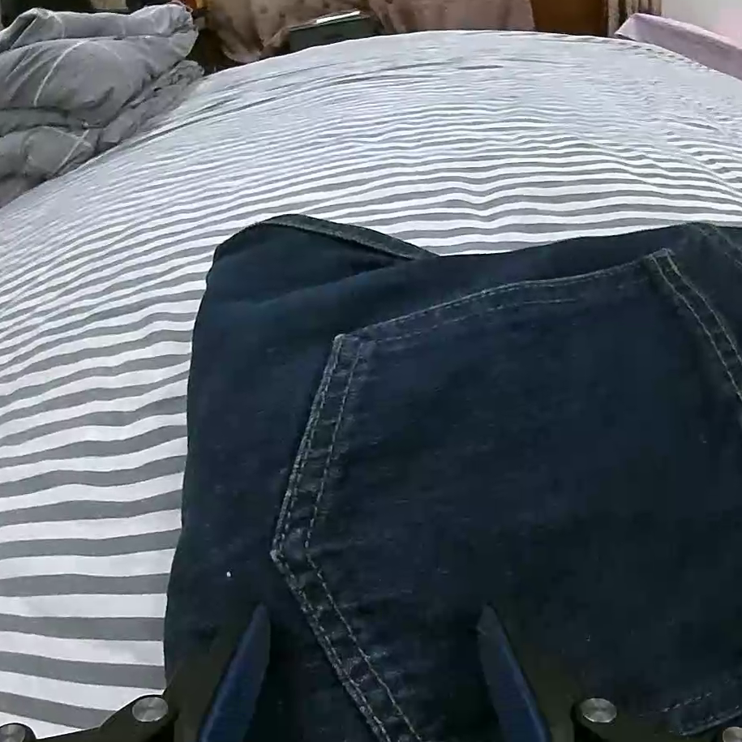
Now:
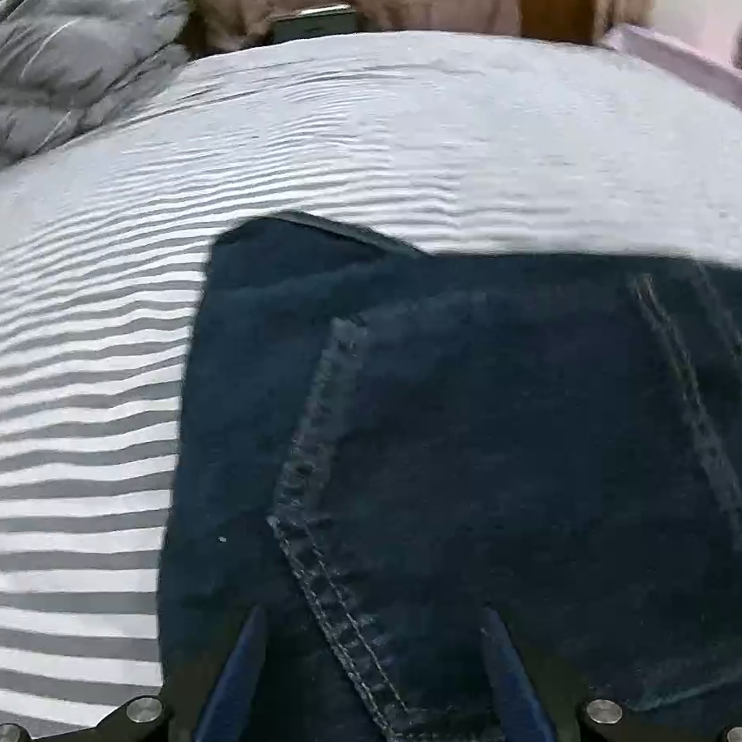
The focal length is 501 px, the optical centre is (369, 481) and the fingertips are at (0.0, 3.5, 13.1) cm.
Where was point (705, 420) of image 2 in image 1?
out of view
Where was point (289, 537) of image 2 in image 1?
[293, 570]
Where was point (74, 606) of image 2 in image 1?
[88, 632]
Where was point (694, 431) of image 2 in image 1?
[729, 424]
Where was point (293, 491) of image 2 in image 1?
[296, 519]
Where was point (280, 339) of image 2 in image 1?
[285, 353]
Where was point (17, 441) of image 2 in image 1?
[35, 462]
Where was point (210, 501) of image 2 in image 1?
[216, 516]
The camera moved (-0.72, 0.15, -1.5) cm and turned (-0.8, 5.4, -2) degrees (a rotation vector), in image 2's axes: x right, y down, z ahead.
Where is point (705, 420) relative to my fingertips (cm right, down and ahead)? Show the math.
Same point in image 1: out of view, so can't triangulate
Depth by eye ≈ 14.3 cm
Right of the camera ≈ 11.5 cm
Down from the camera ≈ -2.1 cm
Offset = (right, down, depth) - fingertips = (11.5, -2.1, 14.3) - (0.0, 3.5, 13.1) = (11.5, -5.6, 1.2) cm
Between the fingers? no
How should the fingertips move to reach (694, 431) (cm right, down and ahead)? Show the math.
Same point in image 1: (729, 424)
Lens distortion: too large to triangulate
Depth by eye ≈ 14.1 cm
Right of the camera ≈ 10.8 cm
Down from the camera ≈ -1.7 cm
Offset = (right, down, depth) - fingertips = (10.8, -1.7, 14.1) - (0.0, 3.5, 13.1) = (10.8, -5.2, 1.0) cm
Between the fingers? no
